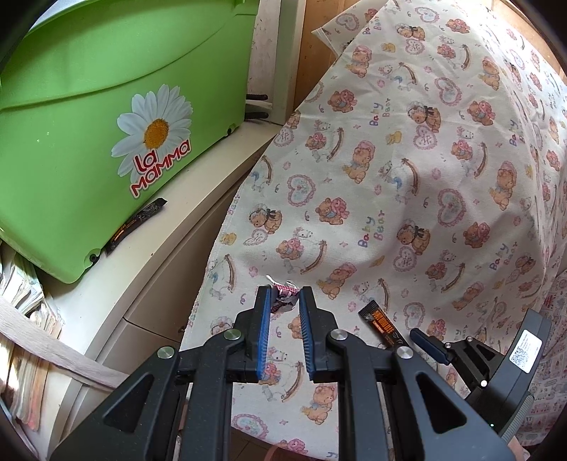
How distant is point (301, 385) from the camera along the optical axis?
6.57 inches

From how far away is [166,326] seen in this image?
290mm

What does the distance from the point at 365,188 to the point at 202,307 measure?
7.89 inches

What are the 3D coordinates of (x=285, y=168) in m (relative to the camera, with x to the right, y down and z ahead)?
(0.004, -0.079, 0.243)

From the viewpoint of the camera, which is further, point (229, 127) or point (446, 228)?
point (229, 127)

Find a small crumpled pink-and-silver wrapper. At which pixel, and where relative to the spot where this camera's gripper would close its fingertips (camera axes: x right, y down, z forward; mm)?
(283, 293), offset (1, -3, -11)

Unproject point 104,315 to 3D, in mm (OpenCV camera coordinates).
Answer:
(-188, 83, 162)

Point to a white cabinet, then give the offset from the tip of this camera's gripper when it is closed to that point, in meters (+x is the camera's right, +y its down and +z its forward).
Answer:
[198,184], offset (-0.110, -0.104, 0.139)

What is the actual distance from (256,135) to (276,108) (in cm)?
6.5

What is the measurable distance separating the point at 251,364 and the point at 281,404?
0.14m

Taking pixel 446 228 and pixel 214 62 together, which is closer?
pixel 446 228

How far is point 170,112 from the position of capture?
18.9 centimetres

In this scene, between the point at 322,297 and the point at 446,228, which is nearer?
the point at 446,228

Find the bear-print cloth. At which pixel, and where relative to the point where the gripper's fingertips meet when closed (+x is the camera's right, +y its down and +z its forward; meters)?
[389, 170], offset (0.102, -0.098, 0.051)

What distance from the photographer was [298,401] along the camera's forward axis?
157 mm

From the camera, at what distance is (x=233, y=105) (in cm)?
29.3

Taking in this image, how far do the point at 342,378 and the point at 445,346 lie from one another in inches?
6.85

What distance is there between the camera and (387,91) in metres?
0.18

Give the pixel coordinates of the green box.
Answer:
(89, 116)

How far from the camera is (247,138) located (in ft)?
1.12

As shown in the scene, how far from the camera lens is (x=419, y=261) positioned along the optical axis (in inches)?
7.53
